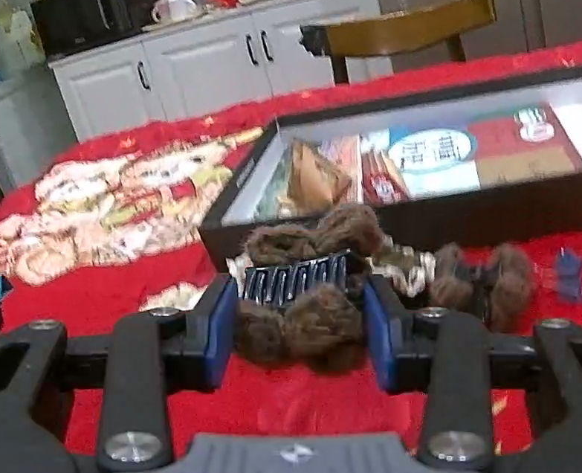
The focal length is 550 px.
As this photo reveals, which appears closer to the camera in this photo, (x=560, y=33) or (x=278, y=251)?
(x=278, y=251)

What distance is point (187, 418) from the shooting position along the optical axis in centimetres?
27.8

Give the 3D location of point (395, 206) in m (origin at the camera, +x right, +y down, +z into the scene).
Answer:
(0.064, -0.018, 0.335)

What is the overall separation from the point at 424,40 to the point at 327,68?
2.492ft

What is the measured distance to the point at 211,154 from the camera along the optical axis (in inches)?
24.74

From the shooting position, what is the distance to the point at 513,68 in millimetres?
634

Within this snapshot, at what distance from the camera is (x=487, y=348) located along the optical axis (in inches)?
3.43

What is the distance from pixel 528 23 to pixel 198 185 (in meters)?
1.24

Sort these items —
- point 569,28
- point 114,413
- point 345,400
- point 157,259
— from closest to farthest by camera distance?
point 114,413
point 345,400
point 157,259
point 569,28

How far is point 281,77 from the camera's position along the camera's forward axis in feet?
6.44

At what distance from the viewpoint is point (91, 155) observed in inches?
29.69

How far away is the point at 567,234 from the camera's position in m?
0.32

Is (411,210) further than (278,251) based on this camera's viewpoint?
Yes

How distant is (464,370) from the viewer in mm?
78

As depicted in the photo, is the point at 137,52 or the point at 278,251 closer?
the point at 278,251

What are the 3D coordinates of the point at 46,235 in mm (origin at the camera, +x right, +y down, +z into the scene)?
(-253, 5, 538)

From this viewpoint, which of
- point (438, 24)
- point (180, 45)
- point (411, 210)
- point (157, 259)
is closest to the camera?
point (411, 210)

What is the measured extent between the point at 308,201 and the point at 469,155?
0.467 feet

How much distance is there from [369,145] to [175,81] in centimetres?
169.6

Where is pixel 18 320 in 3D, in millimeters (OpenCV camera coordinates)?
(-216, 74, 405)

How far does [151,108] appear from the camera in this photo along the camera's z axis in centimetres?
212.6

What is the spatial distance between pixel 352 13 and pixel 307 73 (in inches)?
10.83

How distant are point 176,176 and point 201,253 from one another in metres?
0.19
